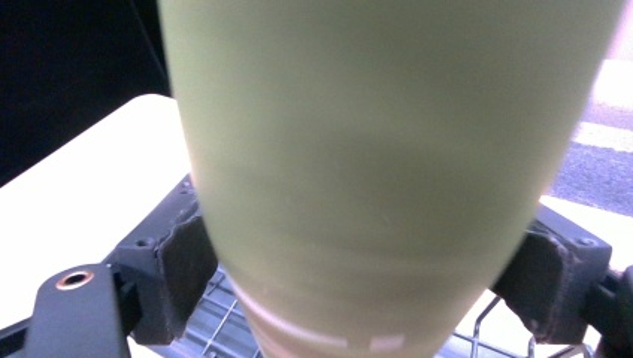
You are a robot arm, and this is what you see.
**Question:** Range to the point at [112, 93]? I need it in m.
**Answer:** I'd estimate 1.080 m.

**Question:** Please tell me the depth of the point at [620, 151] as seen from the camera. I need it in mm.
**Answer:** That's 1235 mm.

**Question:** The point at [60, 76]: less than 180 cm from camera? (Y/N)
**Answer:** Y

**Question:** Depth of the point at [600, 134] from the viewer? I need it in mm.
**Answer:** It's 1303 mm away.

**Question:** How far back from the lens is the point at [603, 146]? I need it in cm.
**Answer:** Maybe 125.7 cm.

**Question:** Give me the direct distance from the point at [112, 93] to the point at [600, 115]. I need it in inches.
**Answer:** Best guess: 76.2 in.

